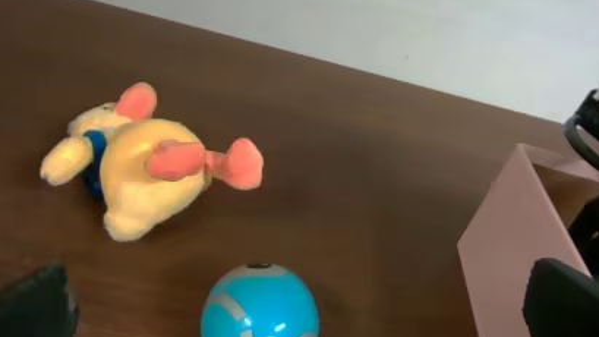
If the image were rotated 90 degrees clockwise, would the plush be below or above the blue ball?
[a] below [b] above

[b]

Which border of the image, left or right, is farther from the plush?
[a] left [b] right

[b]

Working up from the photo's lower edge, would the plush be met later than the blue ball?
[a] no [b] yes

[b]

